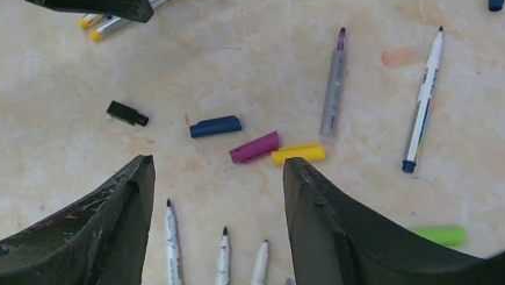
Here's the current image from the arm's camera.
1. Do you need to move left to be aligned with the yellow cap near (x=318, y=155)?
Nope.
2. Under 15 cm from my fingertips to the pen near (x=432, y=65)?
Nope.
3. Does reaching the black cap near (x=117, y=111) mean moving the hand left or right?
left
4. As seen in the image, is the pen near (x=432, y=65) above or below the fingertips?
Above.
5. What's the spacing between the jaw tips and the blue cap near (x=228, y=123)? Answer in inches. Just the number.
8.6
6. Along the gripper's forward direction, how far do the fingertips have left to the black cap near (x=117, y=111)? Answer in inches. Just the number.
6.2
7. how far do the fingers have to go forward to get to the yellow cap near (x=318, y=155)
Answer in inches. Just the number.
4.6
